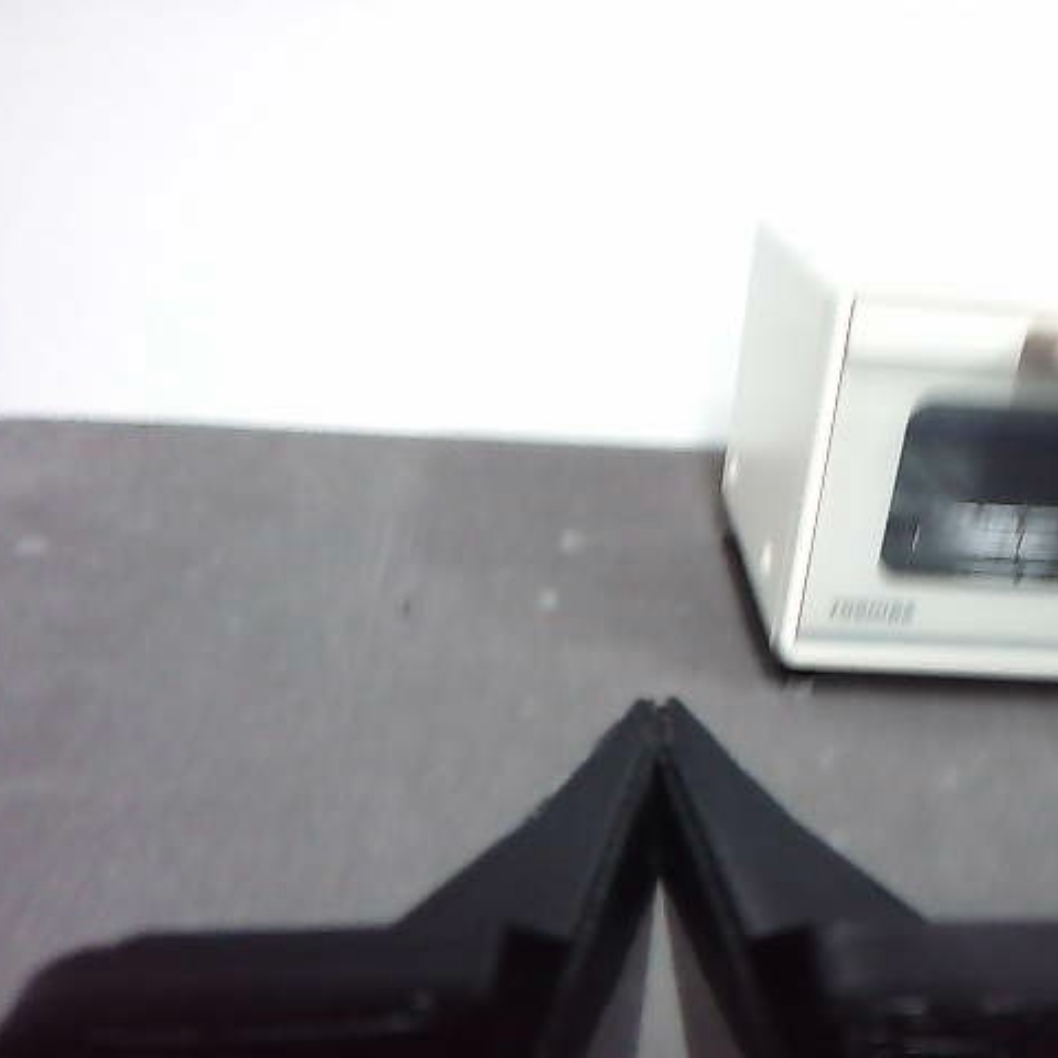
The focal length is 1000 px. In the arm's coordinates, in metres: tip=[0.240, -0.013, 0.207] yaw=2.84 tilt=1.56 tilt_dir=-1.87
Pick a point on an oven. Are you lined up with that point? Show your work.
Oven: pixel (1037, 472)
Where the gripper would land if lowered straight down: below the image
Offset right in the image ~ 0.173 m
Offset up in the image ~ 0.320 m
Image right, in the arm's axes = (cos(yaw), sin(yaw)) = (cos(2.84), sin(2.84)) = (-0.955, 0.297)
Image up, in the arm's axes = (-sin(yaw), cos(yaw)) = (-0.297, -0.955)
Move = offset right * image right + offset up * image up = 0.173 * (-0.955, 0.297) + 0.320 * (-0.297, -0.955) = (-0.260, -0.254) m
Goal = tip + move = (0.240, -0.013) + (-0.260, -0.254) = (-0.020, -0.267) m
Length of the move = sqrt((-0.260)**2 + (-0.254)**2) = 0.363 m
Lined up (within 0.02 m)? 0.363 >= 0.02, so no
